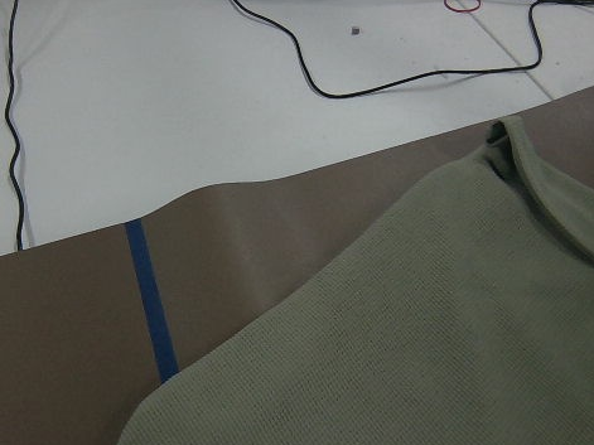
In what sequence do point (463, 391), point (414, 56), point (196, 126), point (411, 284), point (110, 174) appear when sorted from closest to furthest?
point (463, 391), point (411, 284), point (110, 174), point (196, 126), point (414, 56)

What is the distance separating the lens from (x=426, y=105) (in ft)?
1.927

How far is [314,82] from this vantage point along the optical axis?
61.0 centimetres

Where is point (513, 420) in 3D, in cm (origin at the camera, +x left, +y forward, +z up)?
(-10.5, 28.2, -9.6)

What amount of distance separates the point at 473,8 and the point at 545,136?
34.2 centimetres

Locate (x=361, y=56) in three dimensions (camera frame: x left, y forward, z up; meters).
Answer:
(-0.069, 0.637, 0.178)

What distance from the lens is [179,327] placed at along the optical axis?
1.043ft

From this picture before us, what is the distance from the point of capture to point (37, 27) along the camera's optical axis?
0.680 m

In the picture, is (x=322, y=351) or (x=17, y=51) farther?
(x=17, y=51)

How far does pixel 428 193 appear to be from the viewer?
371 mm

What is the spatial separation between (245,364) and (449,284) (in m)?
0.123

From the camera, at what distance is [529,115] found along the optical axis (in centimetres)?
41.7

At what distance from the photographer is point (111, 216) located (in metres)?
0.503

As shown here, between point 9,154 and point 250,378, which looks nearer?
point 250,378

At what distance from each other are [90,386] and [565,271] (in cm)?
26.8

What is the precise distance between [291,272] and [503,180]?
0.489ft

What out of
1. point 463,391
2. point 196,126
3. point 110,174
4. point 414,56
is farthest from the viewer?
point 414,56

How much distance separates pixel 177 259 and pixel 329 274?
0.297 feet

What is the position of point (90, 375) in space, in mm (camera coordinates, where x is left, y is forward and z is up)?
(108, 301, -80)

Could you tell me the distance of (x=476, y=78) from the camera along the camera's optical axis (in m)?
0.611

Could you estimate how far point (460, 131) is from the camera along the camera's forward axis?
410 millimetres

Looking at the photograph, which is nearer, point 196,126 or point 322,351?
point 322,351

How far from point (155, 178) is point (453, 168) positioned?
0.272 metres
